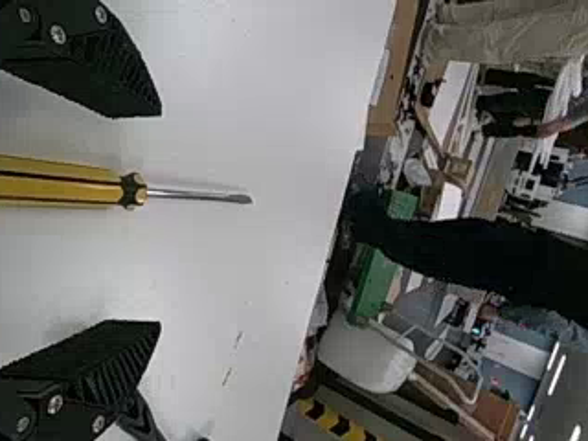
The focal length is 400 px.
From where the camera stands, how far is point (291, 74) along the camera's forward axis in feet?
1.013

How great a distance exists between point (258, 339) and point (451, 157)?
12.078ft

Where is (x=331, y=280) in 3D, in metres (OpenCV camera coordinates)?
(0.227, 0.358, 2.392)

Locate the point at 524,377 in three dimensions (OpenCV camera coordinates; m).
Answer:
(6.000, 4.095, 10.166)

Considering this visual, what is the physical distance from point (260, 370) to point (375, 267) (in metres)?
2.045

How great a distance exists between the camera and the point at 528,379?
10115mm

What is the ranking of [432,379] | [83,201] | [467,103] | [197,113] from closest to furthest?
[83,201] → [197,113] → [432,379] → [467,103]

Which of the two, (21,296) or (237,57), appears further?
(237,57)

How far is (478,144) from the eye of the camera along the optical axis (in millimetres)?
4676

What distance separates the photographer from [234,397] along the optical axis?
1.288ft

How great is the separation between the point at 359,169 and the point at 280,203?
1.947m

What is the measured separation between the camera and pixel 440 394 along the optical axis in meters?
2.600

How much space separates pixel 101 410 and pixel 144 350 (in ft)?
0.107

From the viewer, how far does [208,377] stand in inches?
13.66

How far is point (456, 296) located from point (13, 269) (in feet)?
24.070

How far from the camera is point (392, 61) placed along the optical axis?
204.5cm

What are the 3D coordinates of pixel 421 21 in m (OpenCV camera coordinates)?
(0.749, -1.173, 2.303)

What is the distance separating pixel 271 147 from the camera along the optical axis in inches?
12.47

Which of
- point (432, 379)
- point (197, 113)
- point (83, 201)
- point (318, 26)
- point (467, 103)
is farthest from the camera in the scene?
point (467, 103)

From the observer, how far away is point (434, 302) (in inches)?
223.26

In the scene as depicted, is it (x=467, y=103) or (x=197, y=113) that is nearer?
(x=197, y=113)

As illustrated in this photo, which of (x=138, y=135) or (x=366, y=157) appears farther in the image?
(x=366, y=157)

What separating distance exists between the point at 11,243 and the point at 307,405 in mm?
2650
